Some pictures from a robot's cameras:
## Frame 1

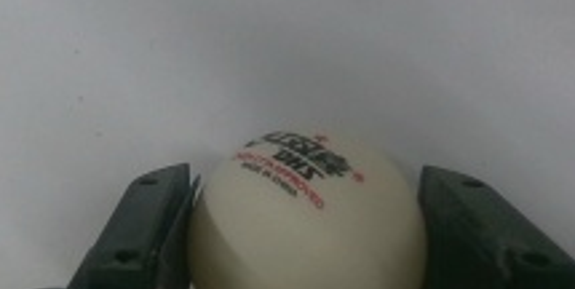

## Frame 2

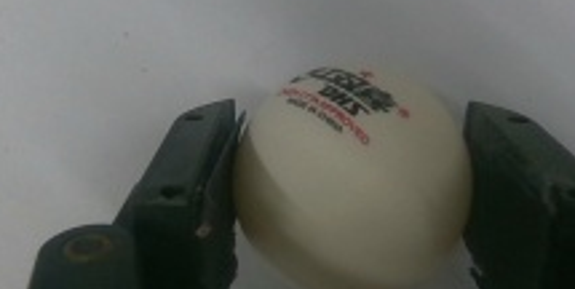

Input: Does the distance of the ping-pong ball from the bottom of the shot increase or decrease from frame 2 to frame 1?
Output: decrease
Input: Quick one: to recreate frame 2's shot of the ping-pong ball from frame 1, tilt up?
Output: no
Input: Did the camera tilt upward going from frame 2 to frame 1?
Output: yes
